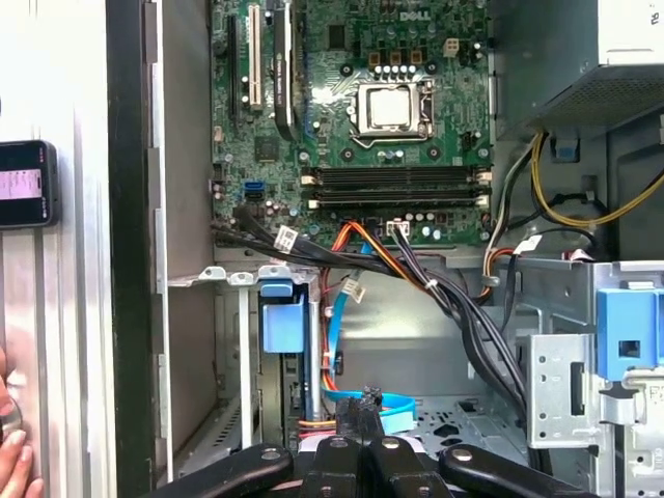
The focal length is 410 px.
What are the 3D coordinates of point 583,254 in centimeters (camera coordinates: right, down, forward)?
(18.7, 0.1, 30.2)

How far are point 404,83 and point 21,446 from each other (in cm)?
48.6

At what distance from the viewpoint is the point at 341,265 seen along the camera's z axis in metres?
0.31

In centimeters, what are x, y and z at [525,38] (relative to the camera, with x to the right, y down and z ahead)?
(14.5, -16.1, 30.4)

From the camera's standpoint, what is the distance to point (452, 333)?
0.38m

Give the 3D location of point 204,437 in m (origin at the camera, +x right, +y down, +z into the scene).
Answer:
(-0.089, 0.128, 0.285)

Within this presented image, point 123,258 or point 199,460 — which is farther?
point 199,460

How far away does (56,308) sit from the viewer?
0.39 m

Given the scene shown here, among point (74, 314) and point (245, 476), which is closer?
point (245, 476)

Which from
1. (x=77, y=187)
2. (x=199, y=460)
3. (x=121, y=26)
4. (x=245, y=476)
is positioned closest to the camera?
(x=245, y=476)

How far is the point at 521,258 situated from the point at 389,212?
114 millimetres

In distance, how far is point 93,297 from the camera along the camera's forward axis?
386mm

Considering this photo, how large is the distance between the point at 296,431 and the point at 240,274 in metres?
0.09

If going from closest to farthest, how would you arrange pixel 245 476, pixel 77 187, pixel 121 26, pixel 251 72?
pixel 245 476 → pixel 121 26 → pixel 251 72 → pixel 77 187

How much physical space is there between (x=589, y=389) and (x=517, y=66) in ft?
0.80

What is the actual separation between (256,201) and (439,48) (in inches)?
8.24

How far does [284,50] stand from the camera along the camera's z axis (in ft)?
0.96

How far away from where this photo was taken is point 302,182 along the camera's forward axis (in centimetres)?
34.2

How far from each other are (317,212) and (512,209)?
17.4 cm

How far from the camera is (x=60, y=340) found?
0.39 m

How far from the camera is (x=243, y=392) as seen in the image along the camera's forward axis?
0.23 meters

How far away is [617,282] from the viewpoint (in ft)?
0.70

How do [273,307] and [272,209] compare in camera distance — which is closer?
[273,307]
